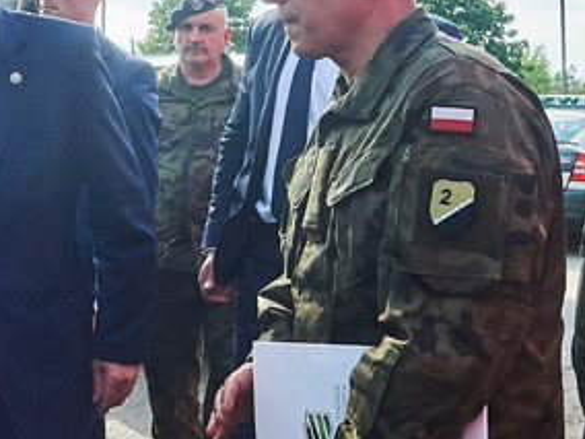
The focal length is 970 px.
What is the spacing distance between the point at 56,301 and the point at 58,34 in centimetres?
68

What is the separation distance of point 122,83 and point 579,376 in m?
1.62

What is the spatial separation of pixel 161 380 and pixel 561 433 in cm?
240

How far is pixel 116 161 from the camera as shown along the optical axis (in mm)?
2348

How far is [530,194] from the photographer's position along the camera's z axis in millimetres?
1513

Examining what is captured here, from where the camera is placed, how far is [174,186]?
4.23 meters

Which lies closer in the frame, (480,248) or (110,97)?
(480,248)

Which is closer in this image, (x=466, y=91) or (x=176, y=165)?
(x=466, y=91)

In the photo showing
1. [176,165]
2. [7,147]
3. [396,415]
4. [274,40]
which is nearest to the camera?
[396,415]

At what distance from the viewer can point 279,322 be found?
1898mm

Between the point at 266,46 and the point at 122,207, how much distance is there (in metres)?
1.08

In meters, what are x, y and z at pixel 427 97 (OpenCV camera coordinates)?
(0.21, -0.19, 1.54)

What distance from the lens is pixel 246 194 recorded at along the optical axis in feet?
9.96

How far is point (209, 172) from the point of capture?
165 inches

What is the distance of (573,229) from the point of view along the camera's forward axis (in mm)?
10697

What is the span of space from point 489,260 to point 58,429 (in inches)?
50.4

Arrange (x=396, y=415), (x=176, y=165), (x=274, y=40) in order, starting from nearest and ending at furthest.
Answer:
(x=396, y=415), (x=274, y=40), (x=176, y=165)

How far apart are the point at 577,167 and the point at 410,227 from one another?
363 inches

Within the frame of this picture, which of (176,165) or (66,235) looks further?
(176,165)

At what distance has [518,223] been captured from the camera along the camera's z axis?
1486 millimetres

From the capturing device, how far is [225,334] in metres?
3.74

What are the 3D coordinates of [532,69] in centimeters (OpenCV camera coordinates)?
(1394, -897, 5895)

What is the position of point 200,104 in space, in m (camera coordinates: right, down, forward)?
(-0.42, -0.52, 4.33)
